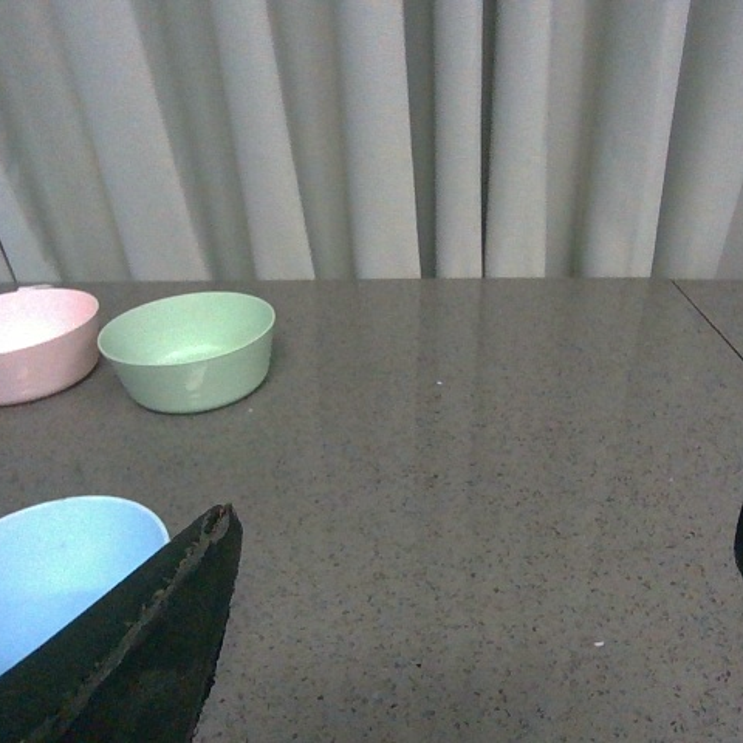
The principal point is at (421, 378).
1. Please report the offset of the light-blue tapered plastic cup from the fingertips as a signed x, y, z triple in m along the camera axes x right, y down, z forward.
[-0.153, 0.051, 0.112]
